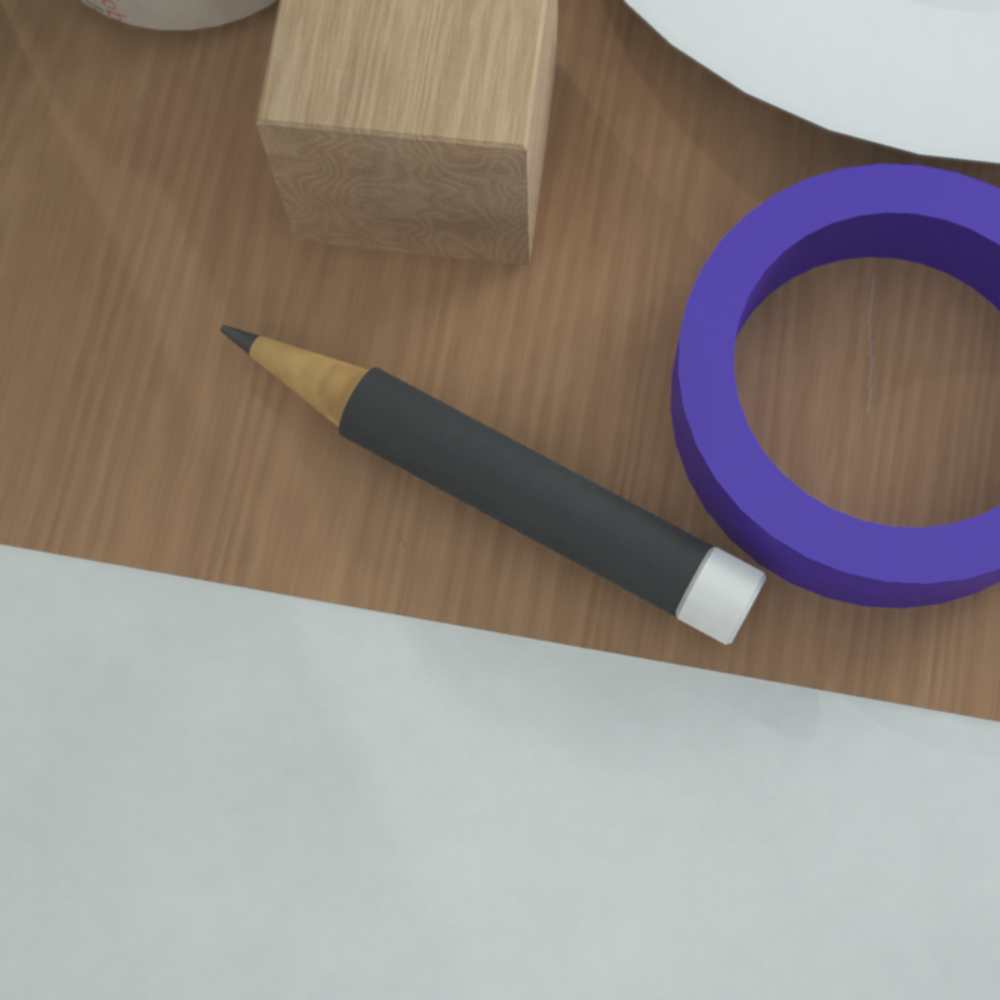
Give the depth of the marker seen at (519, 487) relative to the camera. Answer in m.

Somewhere near 0.359 m.

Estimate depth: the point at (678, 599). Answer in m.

It's about 0.353 m away.

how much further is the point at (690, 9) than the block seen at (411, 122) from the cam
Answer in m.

by 0.052 m

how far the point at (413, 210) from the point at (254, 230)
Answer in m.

Straight line: 0.049 m.

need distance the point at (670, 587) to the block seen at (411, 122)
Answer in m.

roughly 0.116 m

